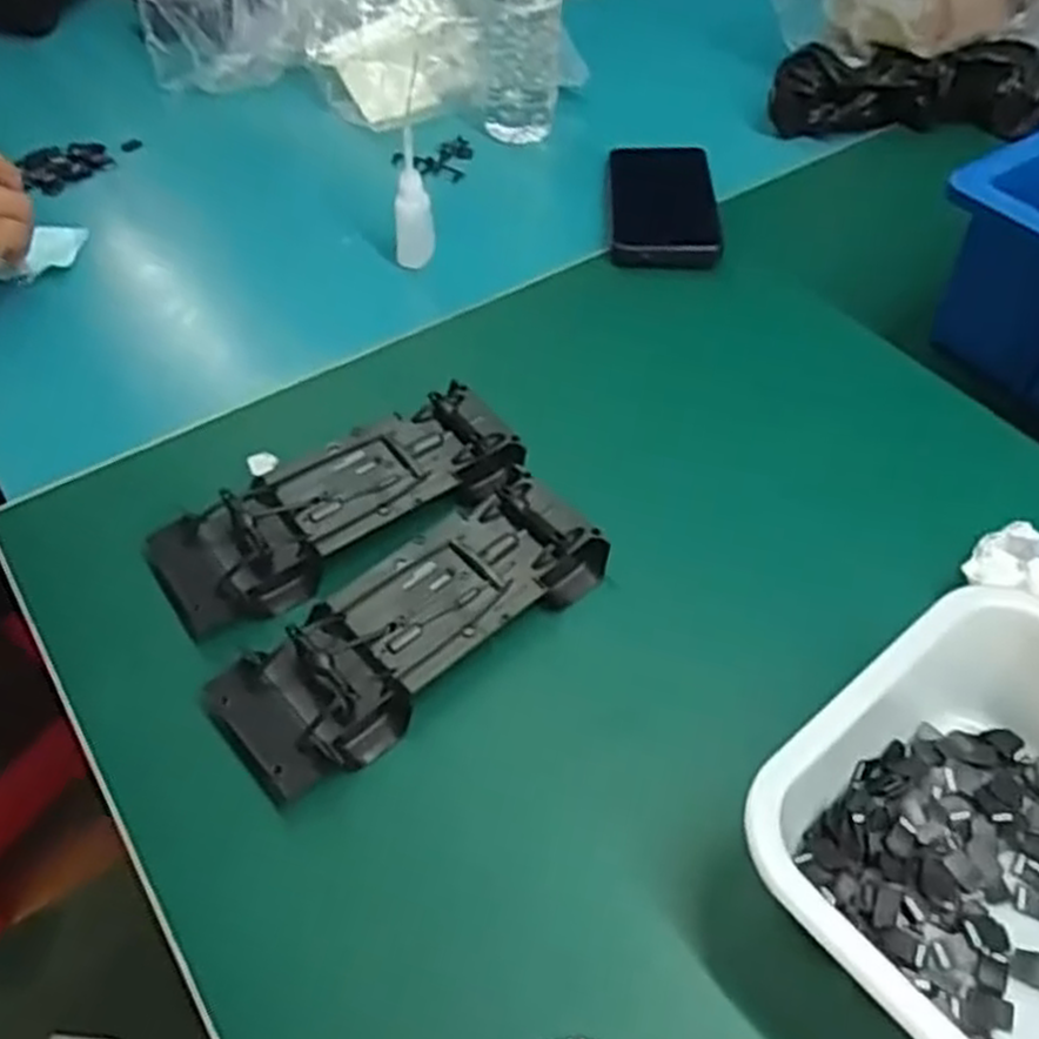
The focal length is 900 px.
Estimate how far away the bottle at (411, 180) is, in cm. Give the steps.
Edges: (413, 58), (421, 268)
True size: about 14.4 cm
Apparent size = sqrt((421 - 413)^2 + (268 - 58)^2) = 210 px
Distance = focal length * true size / apparent size = 900 * 14.4 / 210 = 61.7 cm
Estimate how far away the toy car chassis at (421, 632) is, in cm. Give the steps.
Edges: (239, 758), (581, 517)
True size: about 19.9 cm
Apparent size = sqrt((581 - 239)^2 + (758 - 517)^2) = 418 px
Distance = focal length * true size / apparent size = 900 * 19.9 / 418 = 42.8 cm
